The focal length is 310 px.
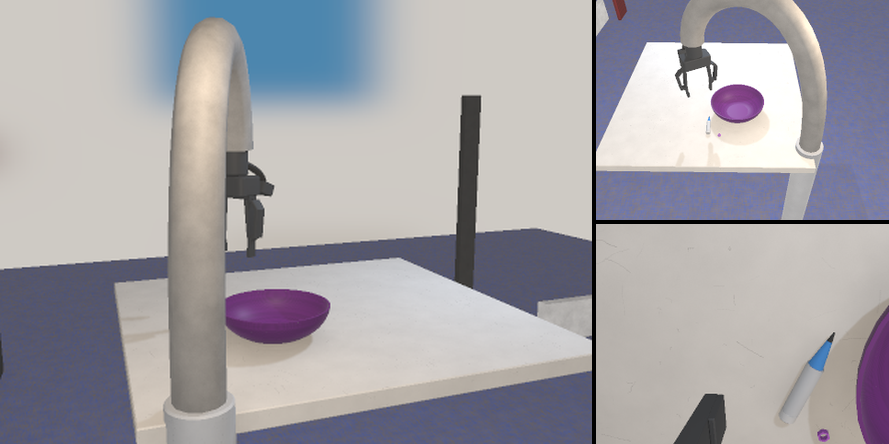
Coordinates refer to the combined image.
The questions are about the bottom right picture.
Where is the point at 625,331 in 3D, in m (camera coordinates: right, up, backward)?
(-0.090, 0.001, -0.257)

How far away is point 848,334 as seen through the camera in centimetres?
23.1

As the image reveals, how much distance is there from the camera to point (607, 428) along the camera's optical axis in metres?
0.294

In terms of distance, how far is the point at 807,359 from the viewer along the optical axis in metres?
0.244

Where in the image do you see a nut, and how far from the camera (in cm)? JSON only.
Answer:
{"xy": [823, 438], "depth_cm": 26.6}

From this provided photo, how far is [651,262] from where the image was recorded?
23.5cm

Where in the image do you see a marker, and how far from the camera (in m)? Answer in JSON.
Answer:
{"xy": [805, 384], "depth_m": 0.235}

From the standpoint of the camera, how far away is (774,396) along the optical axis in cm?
26.0

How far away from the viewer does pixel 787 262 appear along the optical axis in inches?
8.65

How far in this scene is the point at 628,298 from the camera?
0.247m

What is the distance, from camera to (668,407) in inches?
10.93
